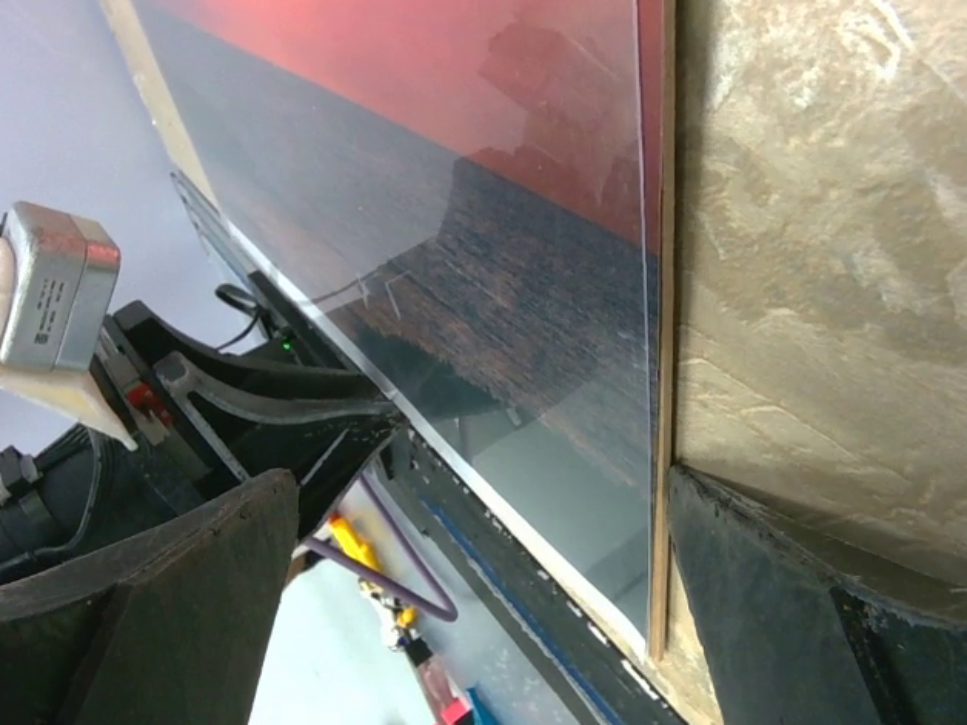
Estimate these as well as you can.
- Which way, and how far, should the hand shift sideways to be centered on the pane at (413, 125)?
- 0.018 m left, approximately.
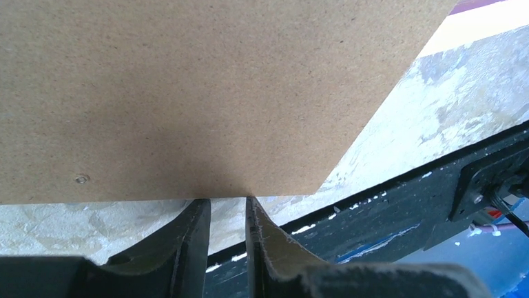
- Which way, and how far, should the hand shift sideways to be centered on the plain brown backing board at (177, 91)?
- 0.014 m left, approximately.
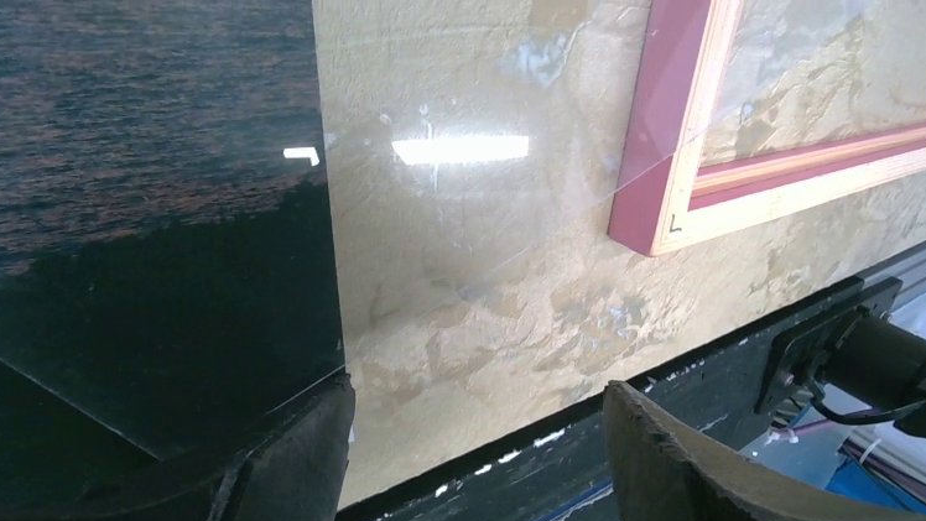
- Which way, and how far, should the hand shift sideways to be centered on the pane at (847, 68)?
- 0.165 m right, approximately.
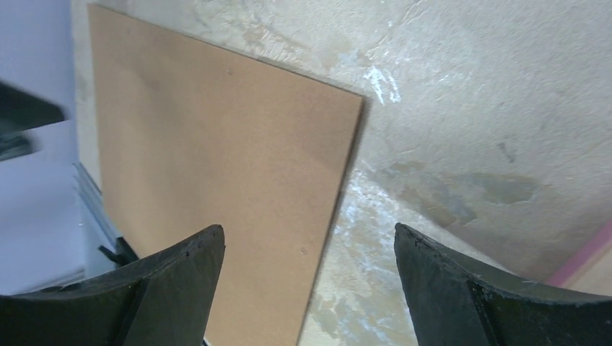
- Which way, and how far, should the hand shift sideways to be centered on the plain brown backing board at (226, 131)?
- 0.067 m left, approximately.
